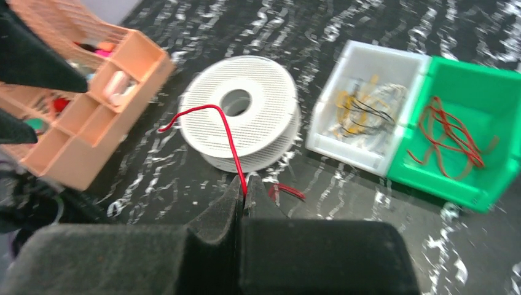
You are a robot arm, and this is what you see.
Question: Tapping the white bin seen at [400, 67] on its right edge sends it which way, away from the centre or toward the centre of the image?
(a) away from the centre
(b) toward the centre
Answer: (b) toward the centre

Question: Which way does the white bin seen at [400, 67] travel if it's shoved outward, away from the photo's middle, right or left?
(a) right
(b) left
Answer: (a) right

